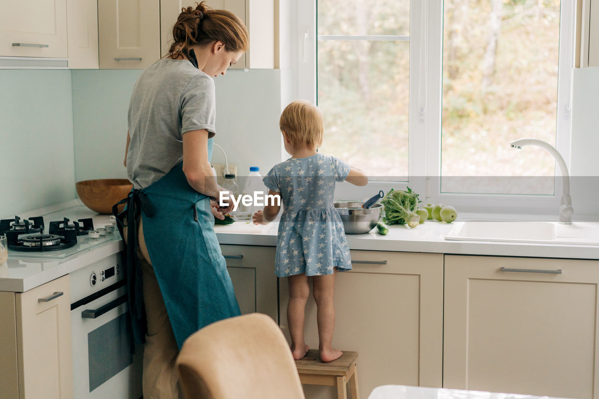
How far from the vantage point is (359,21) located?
2672mm

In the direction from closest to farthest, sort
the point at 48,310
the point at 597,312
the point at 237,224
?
the point at 48,310
the point at 597,312
the point at 237,224

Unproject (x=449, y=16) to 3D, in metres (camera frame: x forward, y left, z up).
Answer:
(2.60, -0.65, 0.80)

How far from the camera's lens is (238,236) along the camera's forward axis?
2273 millimetres

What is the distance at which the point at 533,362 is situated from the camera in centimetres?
207

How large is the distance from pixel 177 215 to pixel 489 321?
113 centimetres

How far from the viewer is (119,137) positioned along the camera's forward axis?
2.74 meters

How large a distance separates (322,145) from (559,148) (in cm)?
104

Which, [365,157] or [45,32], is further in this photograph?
[365,157]

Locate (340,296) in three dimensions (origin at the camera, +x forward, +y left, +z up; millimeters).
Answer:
(2216, -151, -358)

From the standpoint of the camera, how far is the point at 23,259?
68.2 inches

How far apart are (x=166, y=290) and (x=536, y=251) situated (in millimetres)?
1229

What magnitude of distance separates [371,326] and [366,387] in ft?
0.78

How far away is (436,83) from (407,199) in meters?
0.59

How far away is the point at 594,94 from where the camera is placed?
96.8 inches

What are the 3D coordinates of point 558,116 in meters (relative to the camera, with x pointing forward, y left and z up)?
(2.55, -1.10, 0.35)

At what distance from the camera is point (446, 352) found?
2.14 m

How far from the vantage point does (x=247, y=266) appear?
7.54ft

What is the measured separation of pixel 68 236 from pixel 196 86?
632 mm

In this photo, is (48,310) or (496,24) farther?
(496,24)

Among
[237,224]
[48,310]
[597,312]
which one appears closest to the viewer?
[48,310]

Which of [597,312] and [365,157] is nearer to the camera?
[597,312]

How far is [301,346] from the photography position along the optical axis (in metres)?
2.17
